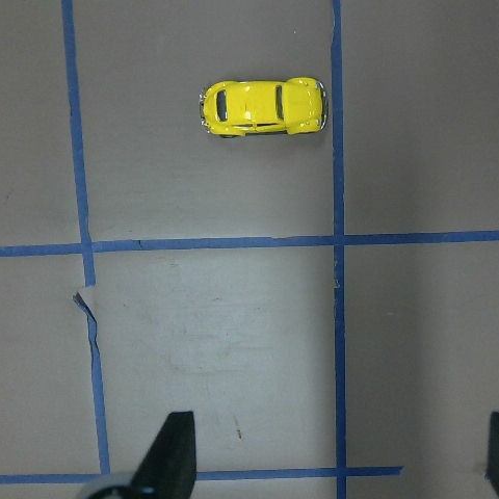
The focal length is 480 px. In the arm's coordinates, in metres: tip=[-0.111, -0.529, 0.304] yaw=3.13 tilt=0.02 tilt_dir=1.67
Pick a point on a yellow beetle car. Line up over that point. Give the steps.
Yellow beetle car: at (292, 106)
Going straight down, the gripper lands at: (313, 270)
Offset right in the picture ~ -0.017 m
Offset up in the picture ~ 0.150 m
Picture right, in the arm's axes = (cos(yaw), sin(yaw)) = (cos(3.13), sin(3.13)) = (-1.000, 0.012)
Picture up, in the arm's axes = (-sin(yaw), cos(yaw)) = (-0.012, -1.000)
Move = offset right * picture right + offset up * picture up = -0.017 * (-1.000, 0.012) + 0.150 * (-0.012, -1.000) = (0.015, -0.150) m
Goal = tip + move = (-0.111, -0.529) + (0.015, -0.150) = (-0.096, -0.679) m
Distance to move = sqrt(0.015**2 + (-0.150)**2) = 0.151 m
Already lined up (within 0.02 m)? 0.151 >= 0.02, so no
